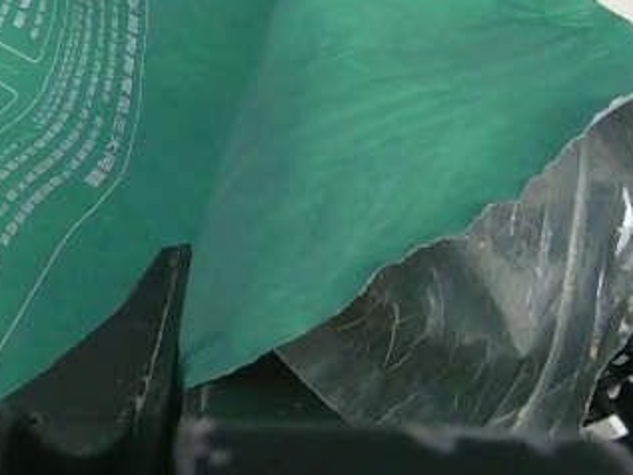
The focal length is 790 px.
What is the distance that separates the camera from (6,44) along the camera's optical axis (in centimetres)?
16.7

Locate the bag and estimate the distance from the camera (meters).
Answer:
(406,112), 0.112 meters

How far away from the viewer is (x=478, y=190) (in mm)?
112

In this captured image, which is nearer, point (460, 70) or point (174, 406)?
point (174, 406)

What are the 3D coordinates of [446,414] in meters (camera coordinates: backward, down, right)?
(-0.169, 0.036, 0.026)

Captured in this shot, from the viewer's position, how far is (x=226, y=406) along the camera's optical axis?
7.9 centimetres

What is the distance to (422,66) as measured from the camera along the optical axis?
0.117 meters

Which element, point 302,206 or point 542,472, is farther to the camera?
point 302,206

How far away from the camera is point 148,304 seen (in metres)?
0.110

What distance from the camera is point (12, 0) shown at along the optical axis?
16.9 centimetres

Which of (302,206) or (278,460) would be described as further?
(302,206)

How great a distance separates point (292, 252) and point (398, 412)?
0.075 metres

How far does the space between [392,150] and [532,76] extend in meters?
0.027

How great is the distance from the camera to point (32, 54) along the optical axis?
0.163 metres

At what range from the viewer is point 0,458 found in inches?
1.38

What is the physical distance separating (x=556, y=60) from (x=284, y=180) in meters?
0.048

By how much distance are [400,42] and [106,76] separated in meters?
0.062

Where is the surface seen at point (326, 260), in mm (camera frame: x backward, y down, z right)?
(-103, 3, 1)
